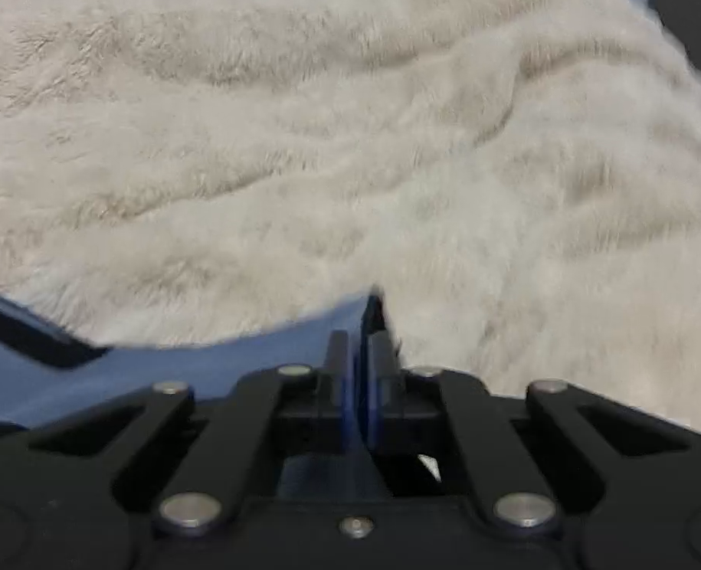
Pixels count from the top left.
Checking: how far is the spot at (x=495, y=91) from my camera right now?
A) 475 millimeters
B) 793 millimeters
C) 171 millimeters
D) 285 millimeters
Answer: A
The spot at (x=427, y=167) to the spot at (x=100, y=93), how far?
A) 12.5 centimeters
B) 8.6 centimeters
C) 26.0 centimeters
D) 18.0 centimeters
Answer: C
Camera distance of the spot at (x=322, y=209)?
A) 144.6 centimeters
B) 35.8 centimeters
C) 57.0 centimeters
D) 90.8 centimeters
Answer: B
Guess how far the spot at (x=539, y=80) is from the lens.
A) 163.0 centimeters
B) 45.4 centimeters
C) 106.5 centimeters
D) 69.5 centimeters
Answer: B
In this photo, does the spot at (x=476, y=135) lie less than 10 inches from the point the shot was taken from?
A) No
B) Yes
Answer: A
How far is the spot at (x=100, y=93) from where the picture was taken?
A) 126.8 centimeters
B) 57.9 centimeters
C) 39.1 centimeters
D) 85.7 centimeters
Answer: C
